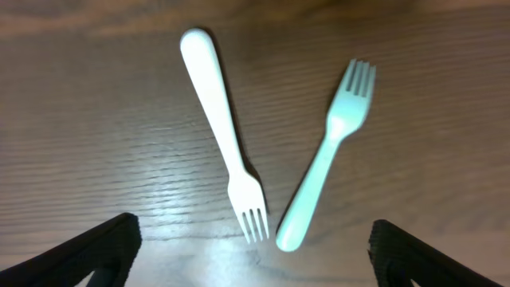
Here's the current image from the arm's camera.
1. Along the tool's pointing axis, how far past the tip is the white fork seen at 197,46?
~0.112 metres
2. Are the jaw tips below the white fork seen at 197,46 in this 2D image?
yes
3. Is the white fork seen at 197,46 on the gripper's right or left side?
left
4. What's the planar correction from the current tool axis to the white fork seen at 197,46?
left by 0.038 metres; up by 0.058 metres
